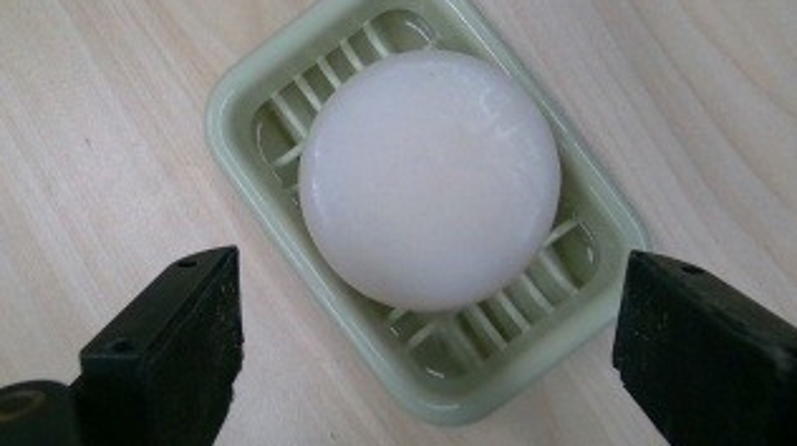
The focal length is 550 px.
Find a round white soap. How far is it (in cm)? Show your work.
Location: (430, 175)
Endpoints: (430, 51), (430, 311)
Size in the image = 311 - 51 = 260 px
True size ≈ 6.4 cm
Distance = focal length * true size / size in the image = 550 * 6.4 / 260 = 13.5 cm
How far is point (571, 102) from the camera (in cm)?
18.3
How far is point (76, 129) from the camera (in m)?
0.191
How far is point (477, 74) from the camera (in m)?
0.131
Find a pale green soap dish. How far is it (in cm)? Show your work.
Location: (455, 361)
Endpoints: (298, 21), (558, 359)
Size in the image = sqrt((558 - 298)^2 + (359 - 21)^2) = 426 px
True size ≈ 11.8 cm
Distance = focal length * true size / size in the image = 550 * 11.8 / 426 = 15.2 cm
